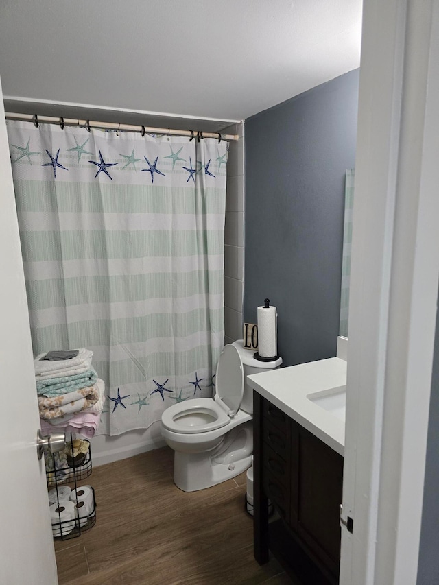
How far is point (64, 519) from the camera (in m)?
2.051
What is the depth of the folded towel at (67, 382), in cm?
175.8
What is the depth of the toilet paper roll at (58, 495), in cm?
215.8
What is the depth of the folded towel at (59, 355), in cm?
189.9
